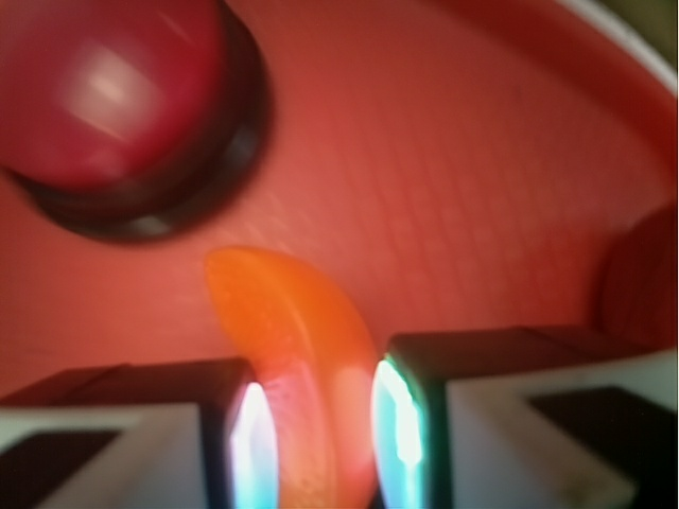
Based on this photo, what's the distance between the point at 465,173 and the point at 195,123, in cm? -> About 8.2 centimetres.
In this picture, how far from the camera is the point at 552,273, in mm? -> About 106 millimetres.
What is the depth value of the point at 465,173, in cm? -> About 11.2 centimetres.
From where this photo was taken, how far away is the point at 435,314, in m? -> About 0.105 metres.
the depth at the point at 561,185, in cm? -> About 11.1 centimetres.
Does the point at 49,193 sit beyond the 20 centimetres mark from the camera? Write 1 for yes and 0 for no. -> 0
